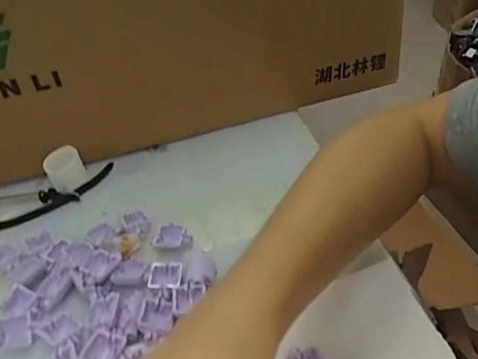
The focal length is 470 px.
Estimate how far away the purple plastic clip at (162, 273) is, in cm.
30.4
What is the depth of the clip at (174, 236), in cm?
33.3
